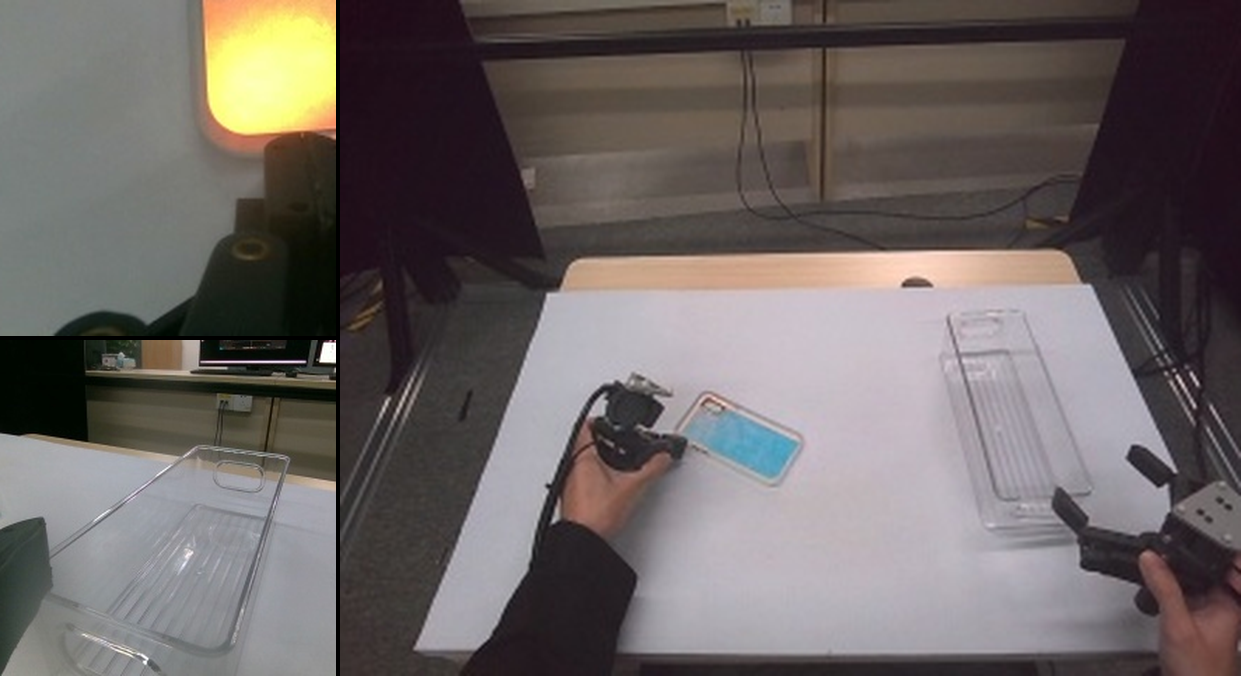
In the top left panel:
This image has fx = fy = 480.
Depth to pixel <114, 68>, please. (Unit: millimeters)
124mm.

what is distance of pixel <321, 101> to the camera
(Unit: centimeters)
9.8cm.

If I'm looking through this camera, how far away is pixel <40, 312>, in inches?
4.4in.

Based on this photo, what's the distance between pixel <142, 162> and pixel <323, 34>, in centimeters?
5.2cm.

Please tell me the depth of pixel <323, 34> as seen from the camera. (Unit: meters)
0.103m.

